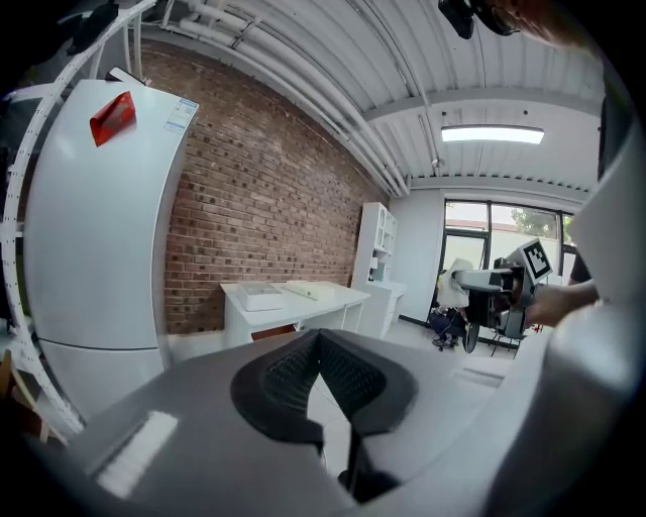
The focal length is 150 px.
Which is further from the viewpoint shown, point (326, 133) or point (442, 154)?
point (442, 154)

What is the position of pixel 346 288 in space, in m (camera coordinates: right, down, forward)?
(0.297, 0.358, 1.667)

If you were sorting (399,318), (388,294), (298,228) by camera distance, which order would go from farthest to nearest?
(399,318)
(388,294)
(298,228)

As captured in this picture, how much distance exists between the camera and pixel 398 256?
3.063 meters

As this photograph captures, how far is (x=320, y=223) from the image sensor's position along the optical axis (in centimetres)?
169.4

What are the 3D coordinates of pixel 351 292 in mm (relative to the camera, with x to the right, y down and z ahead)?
(323, 367, 1511)

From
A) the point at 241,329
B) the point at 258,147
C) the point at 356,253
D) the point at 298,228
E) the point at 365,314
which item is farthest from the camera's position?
the point at 356,253

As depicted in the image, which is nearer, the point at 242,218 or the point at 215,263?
the point at 215,263

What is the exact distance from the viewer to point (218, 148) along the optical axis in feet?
2.721

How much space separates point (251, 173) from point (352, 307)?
157.1 centimetres

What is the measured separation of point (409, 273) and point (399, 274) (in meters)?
0.212

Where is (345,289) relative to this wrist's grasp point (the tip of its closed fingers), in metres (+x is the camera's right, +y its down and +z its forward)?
(0.267, 0.301, 1.491)

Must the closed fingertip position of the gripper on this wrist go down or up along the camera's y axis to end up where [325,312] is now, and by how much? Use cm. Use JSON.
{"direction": "down", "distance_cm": 31.1}

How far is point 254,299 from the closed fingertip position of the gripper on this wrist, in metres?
0.695

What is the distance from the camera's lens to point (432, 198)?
8.993 feet

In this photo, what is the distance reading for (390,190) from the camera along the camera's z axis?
293.7 cm

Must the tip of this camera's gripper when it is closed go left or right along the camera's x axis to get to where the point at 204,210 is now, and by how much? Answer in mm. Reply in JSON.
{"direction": "left", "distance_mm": 783}

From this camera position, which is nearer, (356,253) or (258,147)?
(258,147)

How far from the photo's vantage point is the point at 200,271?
34.98 inches

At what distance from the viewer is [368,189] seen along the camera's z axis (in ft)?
8.112

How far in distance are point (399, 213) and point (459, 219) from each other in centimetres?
137.7

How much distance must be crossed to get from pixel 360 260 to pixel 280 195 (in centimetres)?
145.2

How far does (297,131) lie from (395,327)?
10.589ft

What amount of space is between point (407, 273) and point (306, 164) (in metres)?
2.784

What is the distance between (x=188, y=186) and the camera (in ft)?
2.458

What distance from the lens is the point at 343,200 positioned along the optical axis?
1959 mm

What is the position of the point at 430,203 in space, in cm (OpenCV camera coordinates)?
(237.3, -114.0, 276.5)
